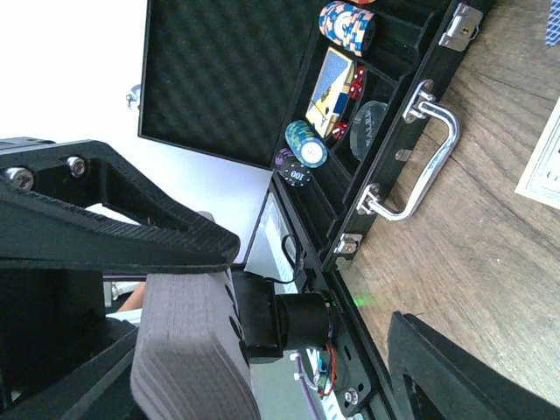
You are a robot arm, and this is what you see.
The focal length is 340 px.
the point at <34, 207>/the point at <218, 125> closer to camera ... The point at <34, 207>
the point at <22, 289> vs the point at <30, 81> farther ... The point at <30, 81>
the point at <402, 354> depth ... 84 mm
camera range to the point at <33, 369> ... 129 mm
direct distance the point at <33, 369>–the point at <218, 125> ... 410 mm
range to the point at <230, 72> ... 455 mm
